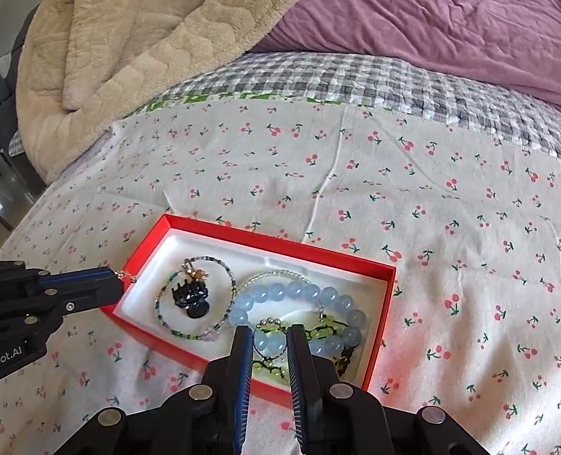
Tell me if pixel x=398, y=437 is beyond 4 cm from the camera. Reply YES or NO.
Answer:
YES
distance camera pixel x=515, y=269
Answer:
I'd say 20.0 cm.
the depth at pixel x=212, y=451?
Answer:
5.7 cm or so.
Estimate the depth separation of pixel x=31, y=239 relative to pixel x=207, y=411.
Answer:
About 27.8 cm further away.
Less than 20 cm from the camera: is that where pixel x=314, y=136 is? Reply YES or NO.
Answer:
NO
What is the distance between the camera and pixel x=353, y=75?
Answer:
Estimated at 37.5 cm.
